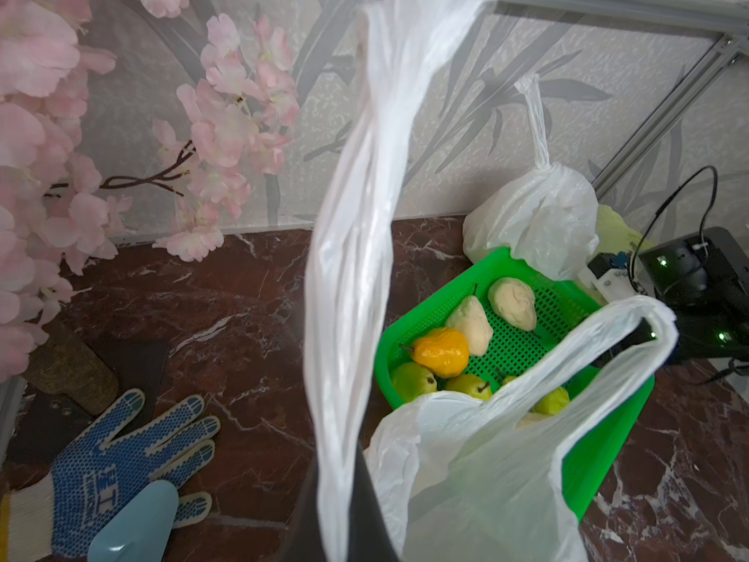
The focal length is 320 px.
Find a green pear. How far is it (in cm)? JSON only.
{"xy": [412, 377], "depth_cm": 43.0}
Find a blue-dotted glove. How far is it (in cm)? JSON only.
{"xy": [55, 515], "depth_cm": 33.6}
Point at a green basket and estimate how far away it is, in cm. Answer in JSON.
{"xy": [566, 306], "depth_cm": 53.7}
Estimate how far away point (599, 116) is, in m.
0.66
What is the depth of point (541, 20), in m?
0.49
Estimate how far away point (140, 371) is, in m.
0.44
